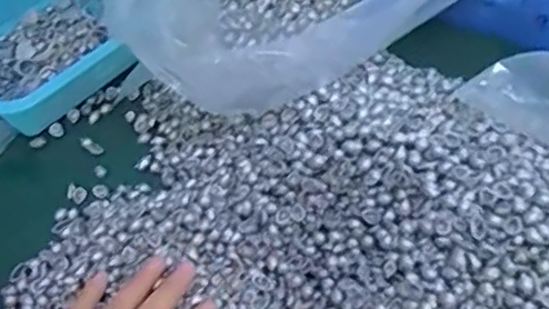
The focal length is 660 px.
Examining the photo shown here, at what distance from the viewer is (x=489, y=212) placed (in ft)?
1.52

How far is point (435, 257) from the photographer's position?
463mm

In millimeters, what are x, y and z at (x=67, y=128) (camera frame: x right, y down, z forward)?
(-187, -23, 578)

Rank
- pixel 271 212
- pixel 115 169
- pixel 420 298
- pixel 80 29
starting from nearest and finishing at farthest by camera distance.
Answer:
pixel 420 298 → pixel 271 212 → pixel 115 169 → pixel 80 29

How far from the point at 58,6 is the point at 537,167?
474 millimetres

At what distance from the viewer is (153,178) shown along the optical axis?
1.788ft

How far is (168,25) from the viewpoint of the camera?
48.9 cm

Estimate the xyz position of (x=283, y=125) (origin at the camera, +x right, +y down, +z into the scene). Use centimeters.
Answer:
(0.7, -2.3, 51.1)

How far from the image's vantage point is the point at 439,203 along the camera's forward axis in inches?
18.34

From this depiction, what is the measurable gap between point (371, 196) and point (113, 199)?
0.20 m

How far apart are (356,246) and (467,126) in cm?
12.2

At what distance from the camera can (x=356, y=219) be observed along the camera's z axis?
0.49 meters

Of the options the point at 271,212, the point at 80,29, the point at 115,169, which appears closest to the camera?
the point at 271,212

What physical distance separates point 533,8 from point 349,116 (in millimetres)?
232

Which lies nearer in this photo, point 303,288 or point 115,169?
point 303,288

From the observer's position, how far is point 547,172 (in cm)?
48.7

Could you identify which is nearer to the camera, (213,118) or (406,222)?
(406,222)

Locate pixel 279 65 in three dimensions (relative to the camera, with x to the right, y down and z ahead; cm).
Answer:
(0.4, -6.9, 50.9)

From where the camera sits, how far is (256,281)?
482 mm

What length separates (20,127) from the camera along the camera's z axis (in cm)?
57.6

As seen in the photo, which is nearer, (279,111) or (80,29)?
(279,111)

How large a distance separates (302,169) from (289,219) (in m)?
0.04

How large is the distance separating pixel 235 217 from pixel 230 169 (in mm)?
39
